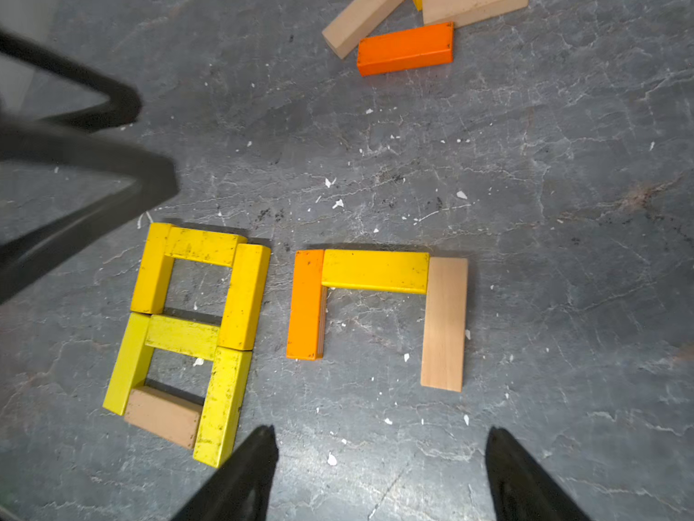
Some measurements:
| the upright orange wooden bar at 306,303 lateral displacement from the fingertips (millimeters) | left 70 |
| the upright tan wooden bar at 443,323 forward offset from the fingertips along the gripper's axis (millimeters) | 124 |
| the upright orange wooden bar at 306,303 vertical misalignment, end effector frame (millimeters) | down 58 |
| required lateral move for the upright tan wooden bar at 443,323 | right |
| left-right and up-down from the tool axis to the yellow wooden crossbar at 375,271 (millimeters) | left 10, then down 29 |
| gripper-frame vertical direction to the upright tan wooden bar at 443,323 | down |
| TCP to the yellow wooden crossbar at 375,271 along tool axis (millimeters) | 160 |
